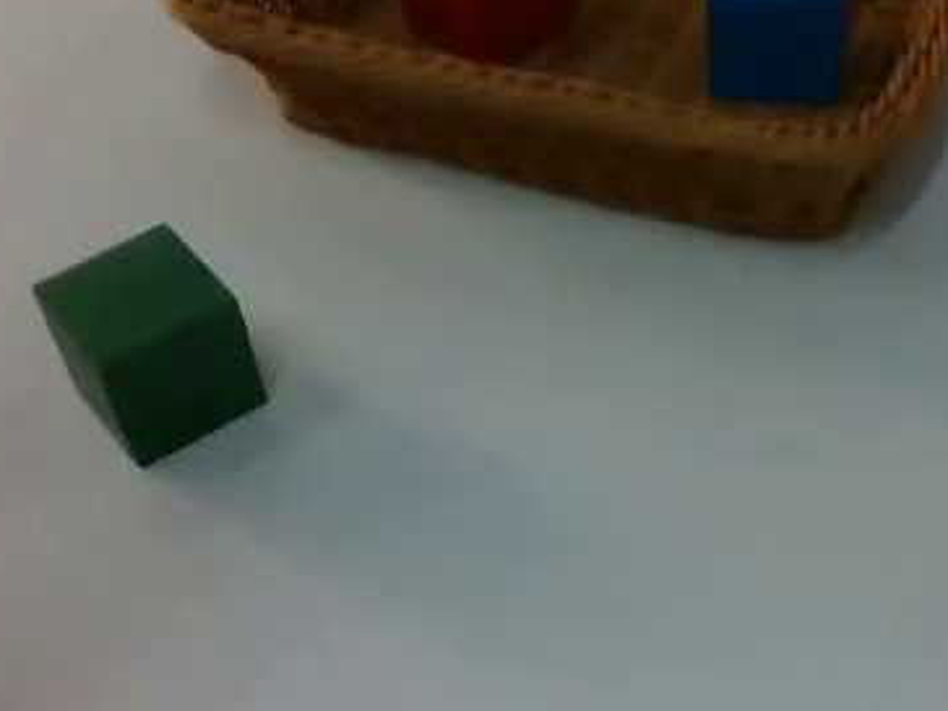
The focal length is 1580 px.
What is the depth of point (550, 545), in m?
0.496
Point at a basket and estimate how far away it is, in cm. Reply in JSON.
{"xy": [582, 128], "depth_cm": 54.4}
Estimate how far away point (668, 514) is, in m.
0.501
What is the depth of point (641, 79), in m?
0.634
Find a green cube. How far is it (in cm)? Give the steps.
Pixel: (152, 345)
Edge pixels: (110, 252), (202, 436)
Span in the image = √((202 − 110)² + (436 − 252)²) = 206 px
Actual span ≈ 6.7 cm
Distance = focal length × actual span ÷ span in the image = 1580 × 6.7 ÷ 206 = 51.4 cm
